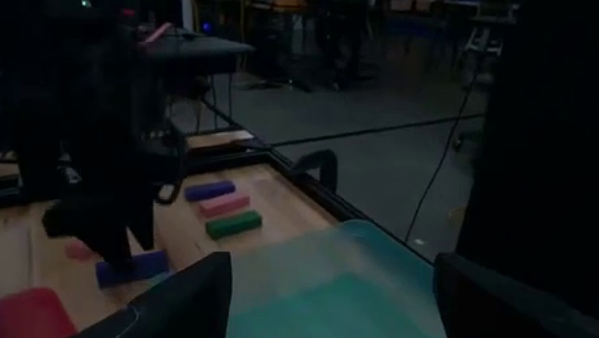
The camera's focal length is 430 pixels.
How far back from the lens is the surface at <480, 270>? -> 0.3 ft
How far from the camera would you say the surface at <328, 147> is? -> 10.5 ft
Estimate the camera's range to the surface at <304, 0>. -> 15.9 ft
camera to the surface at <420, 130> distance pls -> 12.2 ft
